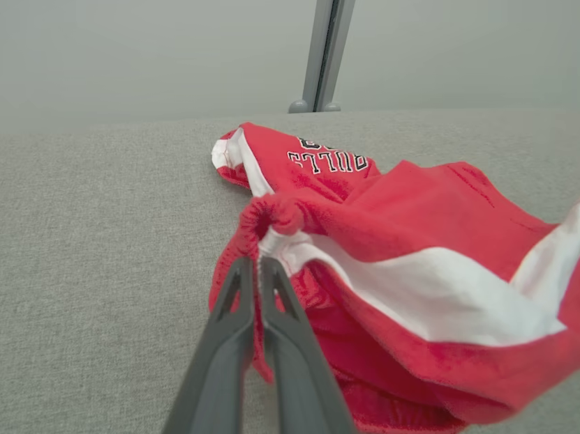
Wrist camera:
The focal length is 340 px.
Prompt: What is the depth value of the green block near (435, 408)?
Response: green block not visible

Prompt: Distance between the spot at pixel (527, 276) and the spot at pixel (125, 380) please
Response: approximately 22 centimeters

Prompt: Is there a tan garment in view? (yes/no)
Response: no

Prompt: Could you estimate how far the spot at pixel (316, 409) is from the camera?
Response: approximately 6 centimeters

